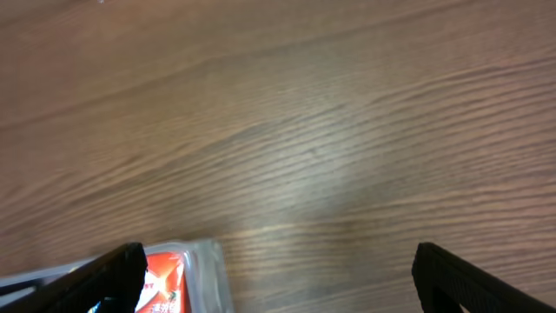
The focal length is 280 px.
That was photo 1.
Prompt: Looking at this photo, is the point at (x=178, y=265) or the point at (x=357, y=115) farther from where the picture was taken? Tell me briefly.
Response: The point at (x=357, y=115), I'd say.

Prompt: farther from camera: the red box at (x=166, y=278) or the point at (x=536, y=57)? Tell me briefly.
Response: It's the point at (x=536, y=57).

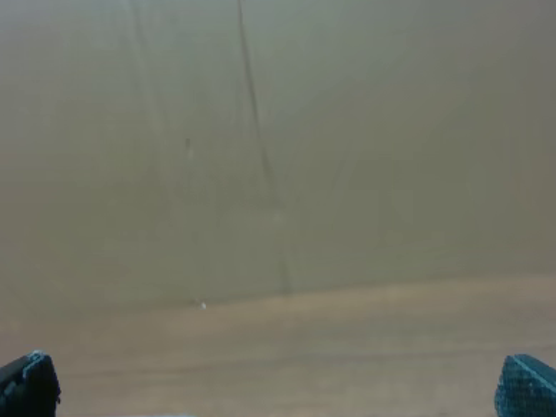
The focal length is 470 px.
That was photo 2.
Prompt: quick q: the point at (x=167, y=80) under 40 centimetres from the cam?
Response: nope

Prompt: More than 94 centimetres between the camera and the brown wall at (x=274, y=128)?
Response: nope

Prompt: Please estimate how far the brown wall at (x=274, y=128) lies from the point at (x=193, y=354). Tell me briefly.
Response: About 30.6 centimetres, straight-line.

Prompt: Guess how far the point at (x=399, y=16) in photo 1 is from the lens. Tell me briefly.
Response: 33.1 centimetres from the camera.

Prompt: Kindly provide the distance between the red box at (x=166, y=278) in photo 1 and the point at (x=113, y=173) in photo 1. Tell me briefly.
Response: Around 18.2 centimetres, point to point.

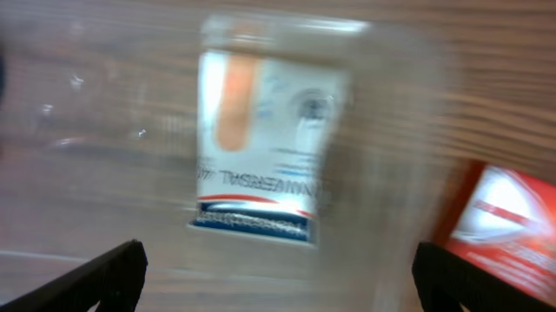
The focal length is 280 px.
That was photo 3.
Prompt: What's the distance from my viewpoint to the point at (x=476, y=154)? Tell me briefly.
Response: Looks like 20.4 centimetres.

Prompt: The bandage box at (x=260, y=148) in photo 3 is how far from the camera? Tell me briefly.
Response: The camera is 16.3 centimetres from the bandage box at (x=260, y=148) in photo 3.

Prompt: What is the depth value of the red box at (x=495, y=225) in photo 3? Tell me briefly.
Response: 18.0 centimetres from the camera.

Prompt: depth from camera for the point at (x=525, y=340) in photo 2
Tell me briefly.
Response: Roughly 48.0 centimetres.

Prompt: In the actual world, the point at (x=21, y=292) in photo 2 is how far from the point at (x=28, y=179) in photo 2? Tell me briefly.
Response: It comes to 19.2 centimetres.

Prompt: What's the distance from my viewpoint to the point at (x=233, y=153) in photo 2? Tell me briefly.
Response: It's 62.7 centimetres away.

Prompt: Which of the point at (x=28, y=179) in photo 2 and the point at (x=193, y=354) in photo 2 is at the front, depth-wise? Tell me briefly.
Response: The point at (x=193, y=354) in photo 2.

